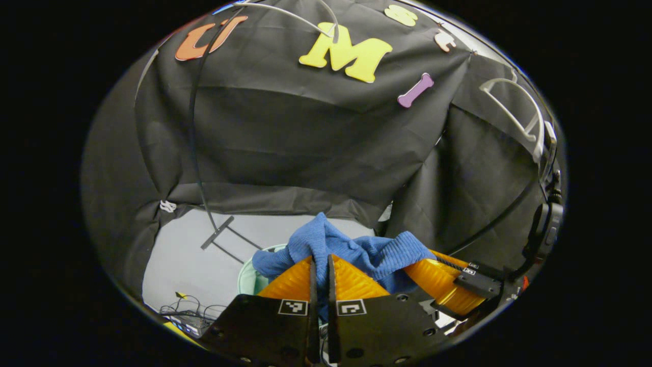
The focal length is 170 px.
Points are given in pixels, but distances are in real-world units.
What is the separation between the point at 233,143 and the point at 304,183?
495 mm

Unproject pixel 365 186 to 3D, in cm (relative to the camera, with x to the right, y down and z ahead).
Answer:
(27.9, -0.7, 108.2)

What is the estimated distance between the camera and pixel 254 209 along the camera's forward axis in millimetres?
1063

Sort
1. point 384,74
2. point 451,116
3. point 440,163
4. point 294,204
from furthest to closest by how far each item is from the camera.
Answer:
point 294,204 → point 440,163 → point 451,116 → point 384,74

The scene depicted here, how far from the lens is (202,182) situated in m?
0.805

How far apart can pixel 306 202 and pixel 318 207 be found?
0.331 feet

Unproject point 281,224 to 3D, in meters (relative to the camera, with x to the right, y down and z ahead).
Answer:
(-0.306, 0.301, 1.103)

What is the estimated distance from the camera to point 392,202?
1148 mm

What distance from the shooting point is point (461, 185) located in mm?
695

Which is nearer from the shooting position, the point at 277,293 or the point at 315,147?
the point at 277,293

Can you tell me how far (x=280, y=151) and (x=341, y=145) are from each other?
1.013 feet

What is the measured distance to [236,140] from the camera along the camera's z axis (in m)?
0.666

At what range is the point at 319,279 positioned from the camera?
0.105 m

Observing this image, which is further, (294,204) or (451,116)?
(294,204)

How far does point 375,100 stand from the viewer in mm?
632

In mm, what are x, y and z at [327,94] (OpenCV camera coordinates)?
(12, -444, 583)

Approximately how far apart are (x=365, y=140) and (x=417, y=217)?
65.2 cm

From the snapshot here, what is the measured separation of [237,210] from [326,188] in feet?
2.160

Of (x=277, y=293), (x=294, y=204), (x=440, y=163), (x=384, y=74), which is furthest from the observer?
(x=294, y=204)

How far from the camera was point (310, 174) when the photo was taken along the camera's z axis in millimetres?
934

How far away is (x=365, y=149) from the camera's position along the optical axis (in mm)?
854

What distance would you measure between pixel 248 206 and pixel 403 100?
3.922ft
